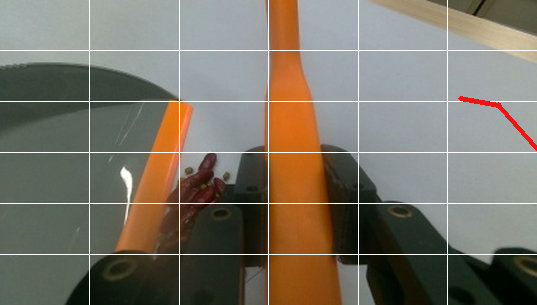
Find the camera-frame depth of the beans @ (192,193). 16.0 cm
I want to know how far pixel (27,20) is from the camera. 26.8 cm
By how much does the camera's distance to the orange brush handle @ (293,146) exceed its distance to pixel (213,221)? 3.2 cm
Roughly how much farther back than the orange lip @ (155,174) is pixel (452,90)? 5.9 cm
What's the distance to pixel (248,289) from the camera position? 12.2 cm
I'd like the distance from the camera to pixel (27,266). 14.0 cm
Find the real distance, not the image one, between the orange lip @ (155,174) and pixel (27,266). 7.5 cm
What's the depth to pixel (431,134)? 19.8 cm
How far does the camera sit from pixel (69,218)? 15.4 cm
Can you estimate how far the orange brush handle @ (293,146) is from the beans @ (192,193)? 8.4 cm
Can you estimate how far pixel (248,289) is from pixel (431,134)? 16.5 cm
